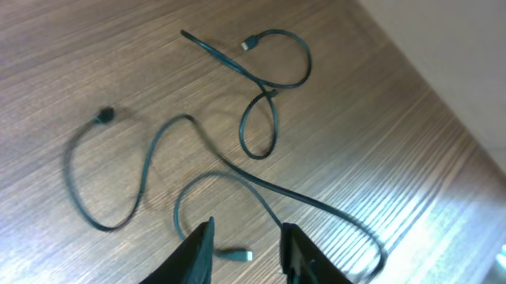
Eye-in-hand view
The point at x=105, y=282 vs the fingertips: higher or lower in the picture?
lower
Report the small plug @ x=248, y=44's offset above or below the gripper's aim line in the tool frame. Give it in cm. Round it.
4 centimetres up
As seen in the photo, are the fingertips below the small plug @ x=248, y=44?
yes
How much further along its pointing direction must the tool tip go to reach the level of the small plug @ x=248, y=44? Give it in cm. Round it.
38 centimetres
